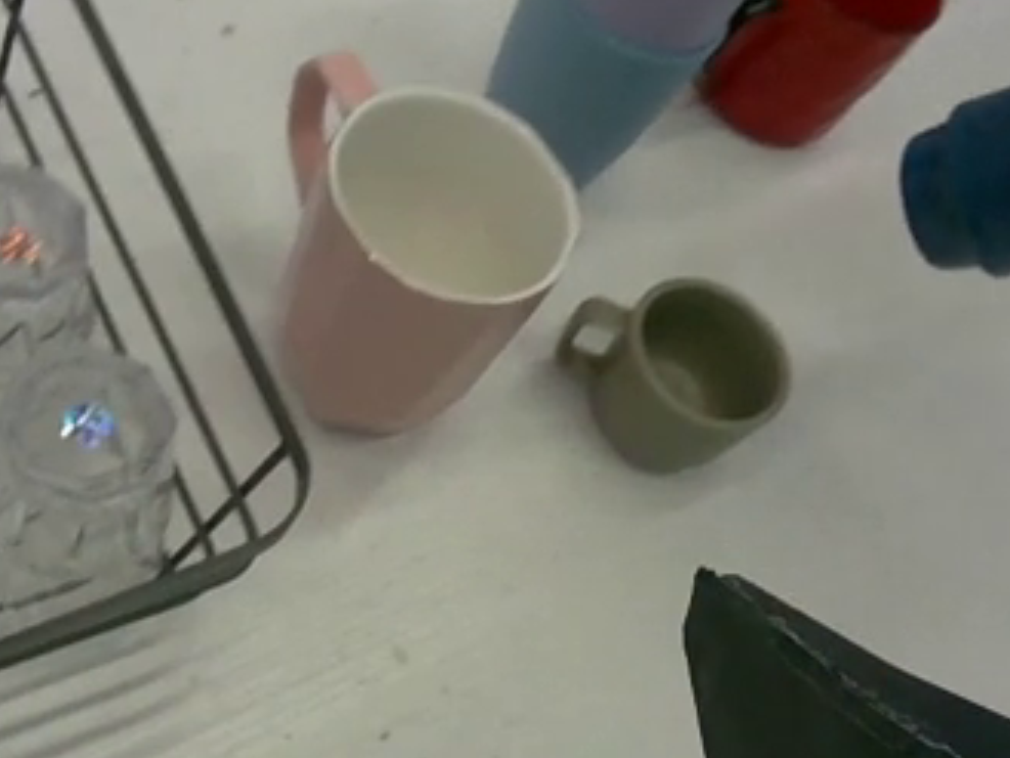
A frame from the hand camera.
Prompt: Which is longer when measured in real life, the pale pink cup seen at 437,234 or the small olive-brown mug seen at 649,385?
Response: pale pink cup

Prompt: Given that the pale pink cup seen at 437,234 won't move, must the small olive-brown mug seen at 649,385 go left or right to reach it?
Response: left

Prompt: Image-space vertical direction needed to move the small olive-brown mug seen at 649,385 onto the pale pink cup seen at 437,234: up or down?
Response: up

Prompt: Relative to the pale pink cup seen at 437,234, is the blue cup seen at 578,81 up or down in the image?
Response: up

